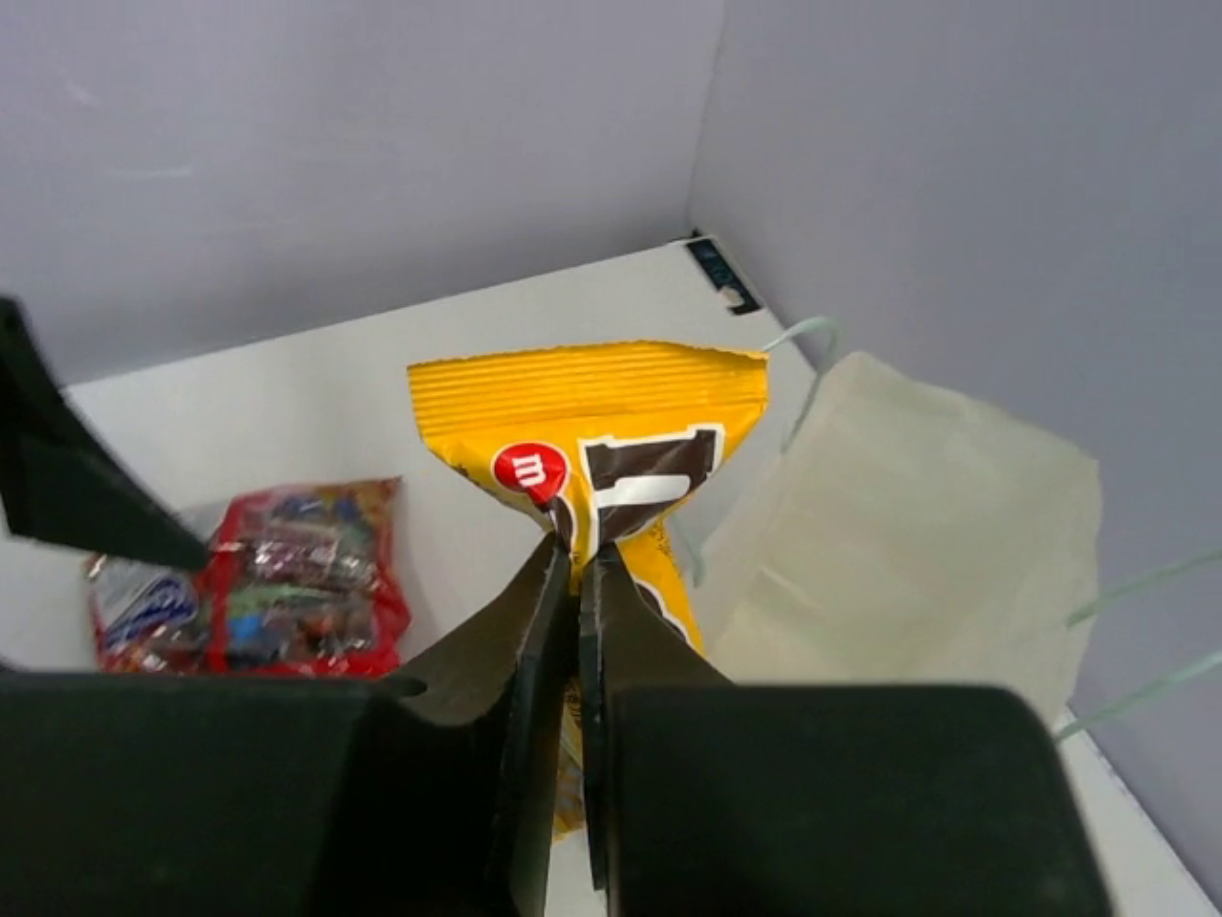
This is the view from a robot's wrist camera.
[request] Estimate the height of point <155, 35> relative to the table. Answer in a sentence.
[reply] Its height is 0.239 meters.
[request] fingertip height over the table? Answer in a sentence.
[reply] The tips are 0.375 meters up.
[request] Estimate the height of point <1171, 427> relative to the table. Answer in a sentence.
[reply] Its height is 0.205 meters.
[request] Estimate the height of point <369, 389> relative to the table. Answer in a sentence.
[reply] It's 0.000 meters up.
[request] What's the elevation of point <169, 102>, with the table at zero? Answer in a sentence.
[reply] Its height is 0.195 meters.
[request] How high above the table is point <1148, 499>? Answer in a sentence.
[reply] It's 0.161 meters up.
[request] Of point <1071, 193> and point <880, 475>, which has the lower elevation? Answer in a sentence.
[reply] It's point <880, 475>.
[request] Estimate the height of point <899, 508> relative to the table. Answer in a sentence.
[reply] It's 0.185 meters up.
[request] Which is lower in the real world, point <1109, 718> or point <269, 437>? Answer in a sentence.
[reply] Point <269, 437> is lower.
